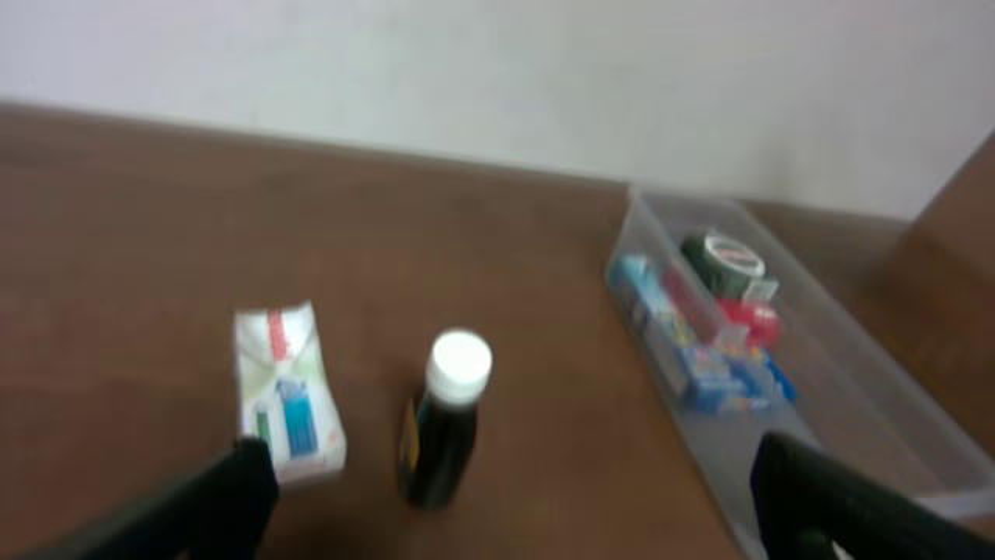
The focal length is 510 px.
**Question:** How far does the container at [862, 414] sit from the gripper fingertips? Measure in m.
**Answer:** ~0.389 meters

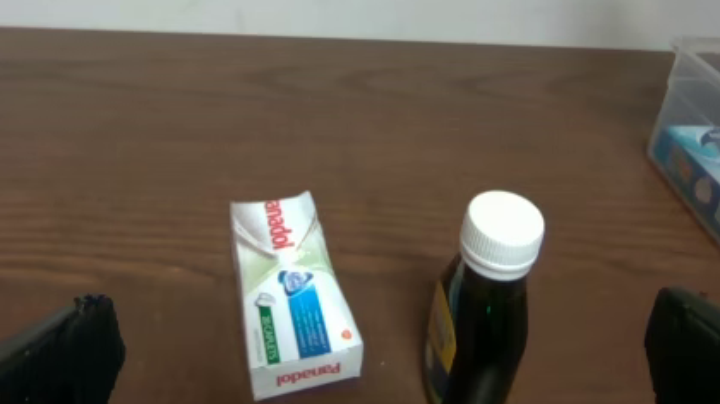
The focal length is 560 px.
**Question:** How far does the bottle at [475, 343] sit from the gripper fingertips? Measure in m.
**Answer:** ~0.143 meters

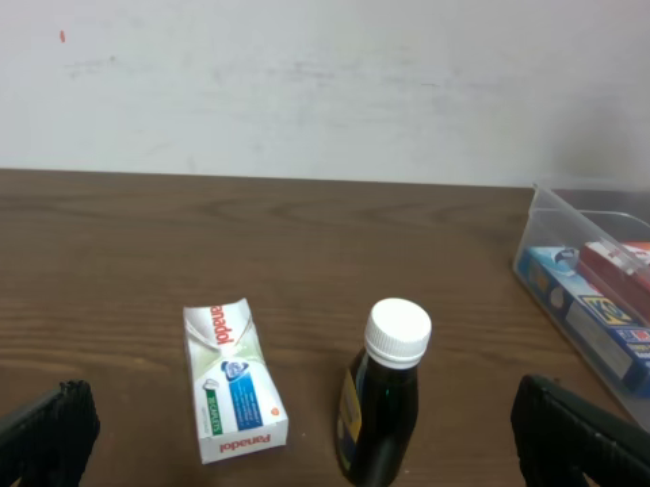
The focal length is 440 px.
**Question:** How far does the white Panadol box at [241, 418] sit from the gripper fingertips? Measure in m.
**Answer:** ~0.168 meters

